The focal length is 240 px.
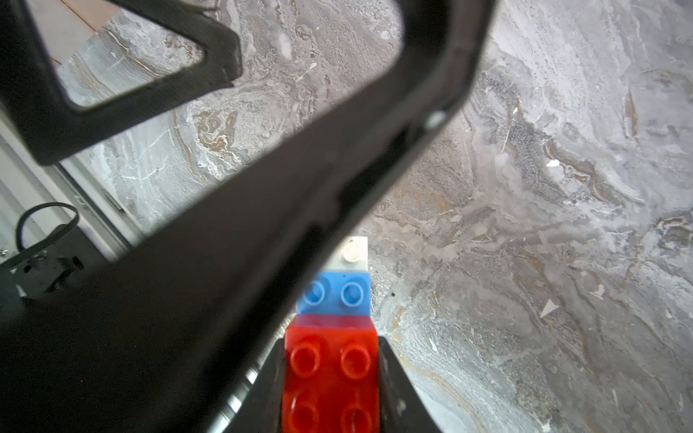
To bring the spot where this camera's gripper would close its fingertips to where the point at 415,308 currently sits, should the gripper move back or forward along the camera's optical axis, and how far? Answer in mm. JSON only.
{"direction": "forward", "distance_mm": 135}

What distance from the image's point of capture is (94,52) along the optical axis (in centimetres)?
28.3

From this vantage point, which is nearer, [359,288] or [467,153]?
[359,288]

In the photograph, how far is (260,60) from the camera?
27.3cm

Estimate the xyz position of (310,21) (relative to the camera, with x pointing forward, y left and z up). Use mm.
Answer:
(277, 25, 205)

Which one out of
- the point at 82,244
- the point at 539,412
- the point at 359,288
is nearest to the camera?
the point at 359,288

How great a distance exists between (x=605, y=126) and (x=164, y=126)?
46.5 cm

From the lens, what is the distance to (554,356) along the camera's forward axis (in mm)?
220

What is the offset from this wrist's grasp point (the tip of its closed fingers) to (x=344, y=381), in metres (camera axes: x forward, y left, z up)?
(-0.019, -0.003, 0.001)

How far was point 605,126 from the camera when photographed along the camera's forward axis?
0.248 m

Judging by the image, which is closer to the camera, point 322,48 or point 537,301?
point 537,301

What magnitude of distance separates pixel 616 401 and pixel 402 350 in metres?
0.188

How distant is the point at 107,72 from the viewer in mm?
279

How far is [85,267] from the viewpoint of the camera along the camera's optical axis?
0.241 m

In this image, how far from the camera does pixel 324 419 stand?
0.074 m

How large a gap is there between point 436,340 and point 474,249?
8.9cm

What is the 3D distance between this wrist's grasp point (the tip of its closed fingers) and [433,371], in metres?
0.178

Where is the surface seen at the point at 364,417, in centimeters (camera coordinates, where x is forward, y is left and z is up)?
(7.3, -1.0, -5.7)

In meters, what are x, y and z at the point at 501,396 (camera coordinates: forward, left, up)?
(0.217, -0.152, -0.153)

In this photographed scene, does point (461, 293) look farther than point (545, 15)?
No

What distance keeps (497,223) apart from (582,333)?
0.116 meters

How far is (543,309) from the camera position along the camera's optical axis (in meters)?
0.226

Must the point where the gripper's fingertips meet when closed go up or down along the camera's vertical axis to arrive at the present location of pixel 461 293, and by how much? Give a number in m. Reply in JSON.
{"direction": "down", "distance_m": 0.020}

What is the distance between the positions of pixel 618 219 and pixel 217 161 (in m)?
0.406

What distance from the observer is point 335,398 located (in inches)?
2.95

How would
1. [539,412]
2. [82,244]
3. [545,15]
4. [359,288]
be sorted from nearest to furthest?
1. [359,288]
2. [539,412]
3. [82,244]
4. [545,15]

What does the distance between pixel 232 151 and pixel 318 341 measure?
0.754 feet
